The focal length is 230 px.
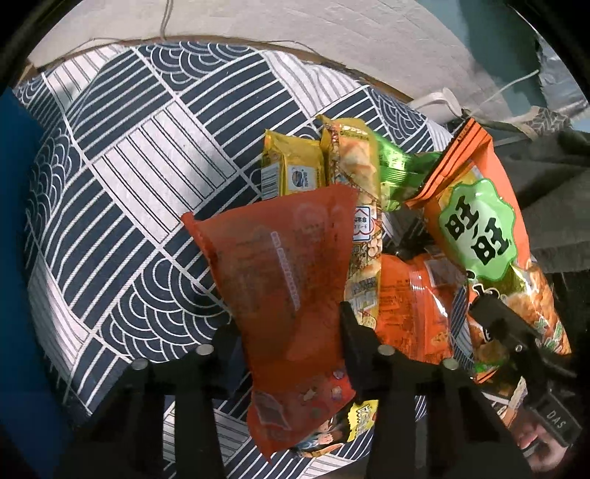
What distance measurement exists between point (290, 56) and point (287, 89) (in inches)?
1.38

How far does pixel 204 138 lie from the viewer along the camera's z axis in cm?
12.6

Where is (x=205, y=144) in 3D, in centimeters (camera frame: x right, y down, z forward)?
(-5.7, -6.7, 12.7)

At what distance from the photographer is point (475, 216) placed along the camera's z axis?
3.55 inches

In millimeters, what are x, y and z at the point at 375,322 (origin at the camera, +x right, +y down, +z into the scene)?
(61, 56, 157)

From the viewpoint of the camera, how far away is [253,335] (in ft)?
0.30

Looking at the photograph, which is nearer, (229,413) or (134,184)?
(134,184)

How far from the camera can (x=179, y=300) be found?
0.408 feet

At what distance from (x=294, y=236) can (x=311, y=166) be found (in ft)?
0.18

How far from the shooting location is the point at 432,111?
0.56 meters

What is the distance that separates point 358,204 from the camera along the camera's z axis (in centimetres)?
14.1

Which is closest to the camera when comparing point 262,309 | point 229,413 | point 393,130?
point 262,309

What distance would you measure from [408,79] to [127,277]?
0.96m

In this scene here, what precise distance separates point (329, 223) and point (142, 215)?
10.8 centimetres

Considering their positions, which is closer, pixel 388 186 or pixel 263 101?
pixel 263 101

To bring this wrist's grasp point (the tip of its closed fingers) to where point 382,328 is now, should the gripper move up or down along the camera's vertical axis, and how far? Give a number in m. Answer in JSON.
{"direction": "down", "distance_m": 0.027}

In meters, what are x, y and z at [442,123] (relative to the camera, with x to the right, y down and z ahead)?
(0.548, -0.459, 0.605)

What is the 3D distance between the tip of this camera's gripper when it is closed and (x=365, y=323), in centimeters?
6.1

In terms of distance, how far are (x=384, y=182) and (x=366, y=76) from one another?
76.6 centimetres

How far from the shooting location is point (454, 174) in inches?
4.19

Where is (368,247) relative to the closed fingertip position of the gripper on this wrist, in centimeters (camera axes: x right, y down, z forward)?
(5.1, -3.6, 1.6)

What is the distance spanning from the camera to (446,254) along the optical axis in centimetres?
11.4

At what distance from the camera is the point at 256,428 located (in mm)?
88

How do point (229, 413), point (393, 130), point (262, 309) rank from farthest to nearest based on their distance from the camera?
point (393, 130) → point (229, 413) → point (262, 309)

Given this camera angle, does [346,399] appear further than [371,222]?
No

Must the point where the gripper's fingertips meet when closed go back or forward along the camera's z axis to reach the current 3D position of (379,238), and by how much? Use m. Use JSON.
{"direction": "forward", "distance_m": 0.019}

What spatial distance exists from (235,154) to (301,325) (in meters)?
0.11
